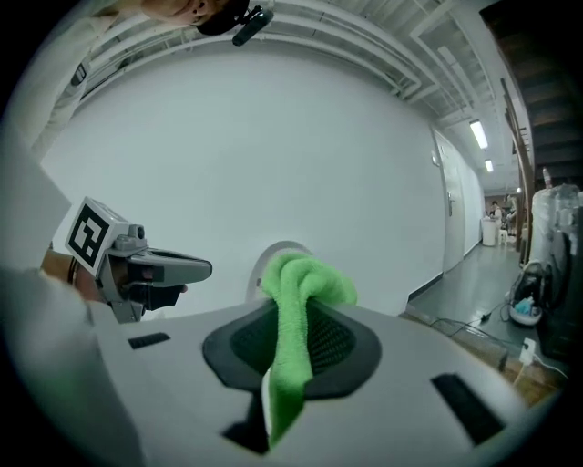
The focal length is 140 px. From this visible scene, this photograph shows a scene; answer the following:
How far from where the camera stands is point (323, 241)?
0.74 metres

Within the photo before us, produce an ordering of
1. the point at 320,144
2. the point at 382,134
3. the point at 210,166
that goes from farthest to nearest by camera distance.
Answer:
the point at 382,134, the point at 320,144, the point at 210,166

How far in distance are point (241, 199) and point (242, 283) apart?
1.358 feet

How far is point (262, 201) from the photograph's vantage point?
0.66m

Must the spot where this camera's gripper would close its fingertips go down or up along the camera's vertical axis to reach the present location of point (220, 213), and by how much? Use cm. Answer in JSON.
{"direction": "up", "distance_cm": 13.6}

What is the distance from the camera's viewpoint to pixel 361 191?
2.608 ft

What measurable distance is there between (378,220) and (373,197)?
158 mm

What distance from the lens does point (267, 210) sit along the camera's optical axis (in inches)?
26.11

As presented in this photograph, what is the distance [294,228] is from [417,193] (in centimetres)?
119.1

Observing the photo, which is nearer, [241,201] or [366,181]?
[241,201]

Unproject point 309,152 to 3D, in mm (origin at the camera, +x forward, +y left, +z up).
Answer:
(708, -88, 442)

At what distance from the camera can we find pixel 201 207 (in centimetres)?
58.2

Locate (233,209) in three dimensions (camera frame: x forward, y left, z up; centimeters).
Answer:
(62.2, 28.8, 10.5)

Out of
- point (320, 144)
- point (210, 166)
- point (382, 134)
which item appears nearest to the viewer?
point (210, 166)

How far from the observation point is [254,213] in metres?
0.65

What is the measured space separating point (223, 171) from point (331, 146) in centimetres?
63.0

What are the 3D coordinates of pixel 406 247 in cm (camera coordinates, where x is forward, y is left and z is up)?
(93.0, -92.5, -13.5)

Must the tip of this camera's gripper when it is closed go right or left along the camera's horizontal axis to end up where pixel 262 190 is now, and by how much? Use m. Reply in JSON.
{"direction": "left", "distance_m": 0.146}

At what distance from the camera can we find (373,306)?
2.834 feet

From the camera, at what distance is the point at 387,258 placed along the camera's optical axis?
87.1 cm

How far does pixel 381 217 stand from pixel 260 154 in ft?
2.80

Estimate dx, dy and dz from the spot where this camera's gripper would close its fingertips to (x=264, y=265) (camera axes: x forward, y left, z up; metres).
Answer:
(0.505, 0.126, -0.107)

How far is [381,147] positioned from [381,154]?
0.229 ft

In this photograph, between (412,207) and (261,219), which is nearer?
(261,219)

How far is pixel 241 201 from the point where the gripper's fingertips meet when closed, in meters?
0.61

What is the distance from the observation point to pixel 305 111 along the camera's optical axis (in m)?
0.70

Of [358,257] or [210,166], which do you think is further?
[358,257]
